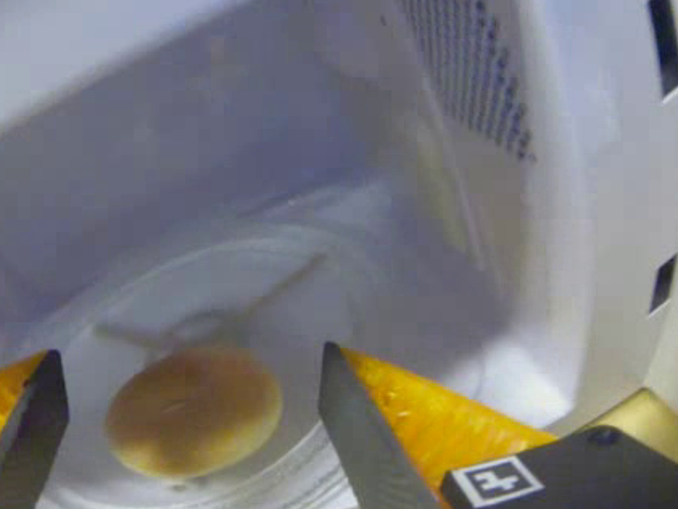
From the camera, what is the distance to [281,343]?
259 millimetres

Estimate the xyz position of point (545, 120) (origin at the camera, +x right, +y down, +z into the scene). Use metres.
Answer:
(0.047, -0.029, 0.103)

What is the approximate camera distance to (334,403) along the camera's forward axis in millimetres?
151

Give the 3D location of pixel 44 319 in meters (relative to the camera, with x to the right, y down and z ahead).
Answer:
(-0.199, 0.062, 0.318)

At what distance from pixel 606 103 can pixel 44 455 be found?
16.5cm

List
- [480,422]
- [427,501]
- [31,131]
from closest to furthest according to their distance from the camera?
[427,501], [480,422], [31,131]

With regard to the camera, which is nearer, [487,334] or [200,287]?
[487,334]

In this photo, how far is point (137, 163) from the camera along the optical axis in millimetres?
290

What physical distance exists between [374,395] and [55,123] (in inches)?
9.65

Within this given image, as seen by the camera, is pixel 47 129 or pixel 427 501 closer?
pixel 427 501

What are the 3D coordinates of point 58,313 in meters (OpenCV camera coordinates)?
(-0.187, 0.054, 0.318)

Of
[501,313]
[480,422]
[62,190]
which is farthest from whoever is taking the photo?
[62,190]

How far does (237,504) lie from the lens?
0.189 meters

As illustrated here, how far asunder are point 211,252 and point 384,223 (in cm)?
11.0

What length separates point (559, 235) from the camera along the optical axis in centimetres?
12.9

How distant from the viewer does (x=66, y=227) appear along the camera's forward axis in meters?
0.305

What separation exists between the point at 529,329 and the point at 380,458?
0.317 feet

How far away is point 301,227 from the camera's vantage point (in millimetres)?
316

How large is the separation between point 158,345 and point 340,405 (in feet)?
0.557

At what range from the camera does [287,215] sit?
0.325m

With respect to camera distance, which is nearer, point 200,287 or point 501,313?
point 501,313

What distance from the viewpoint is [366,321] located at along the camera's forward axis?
0.829 feet

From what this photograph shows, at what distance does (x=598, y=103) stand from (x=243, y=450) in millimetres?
189
